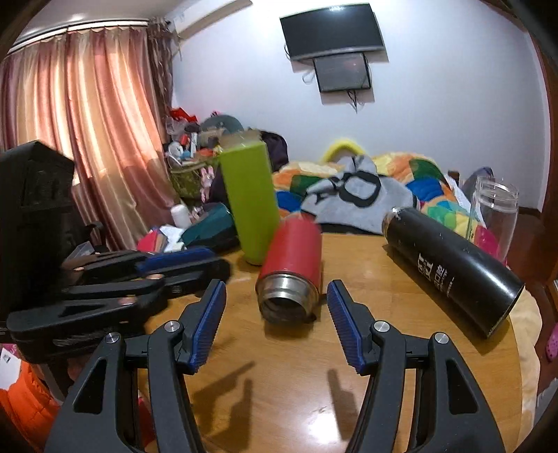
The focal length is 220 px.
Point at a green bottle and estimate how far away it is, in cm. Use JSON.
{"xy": [244, 161], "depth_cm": 24.1}
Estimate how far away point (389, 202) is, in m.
0.460
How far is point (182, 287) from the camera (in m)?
0.108
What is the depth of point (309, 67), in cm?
131.7
